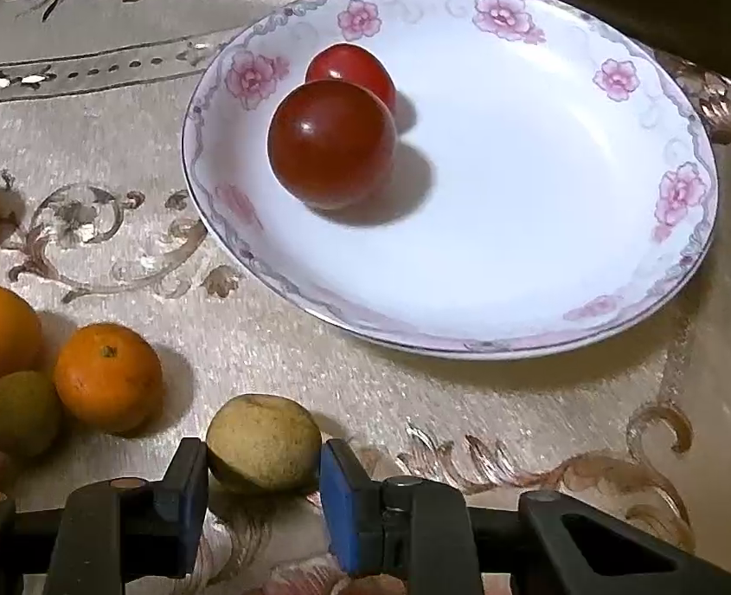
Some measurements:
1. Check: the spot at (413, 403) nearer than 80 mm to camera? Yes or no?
no
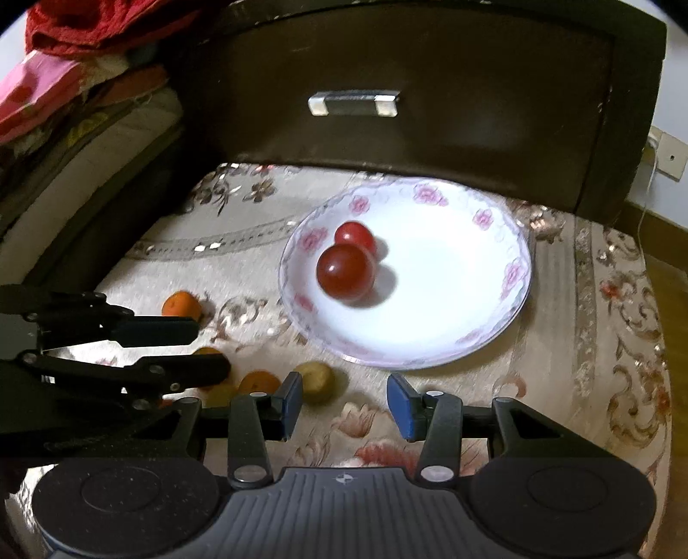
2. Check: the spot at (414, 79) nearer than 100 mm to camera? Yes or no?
no
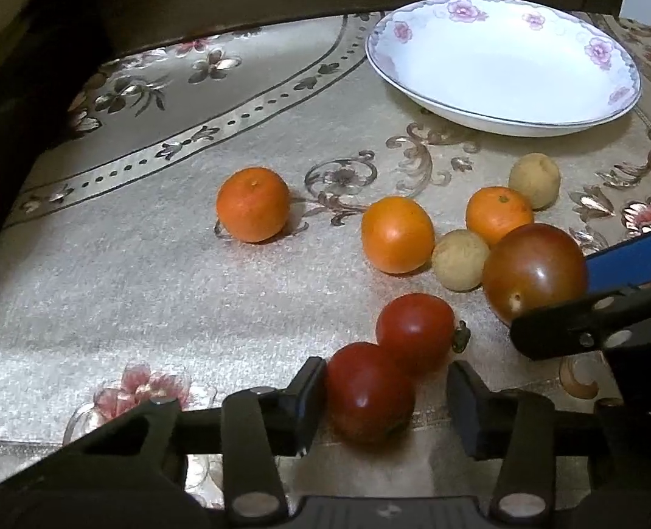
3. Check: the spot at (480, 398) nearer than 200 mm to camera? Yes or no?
yes
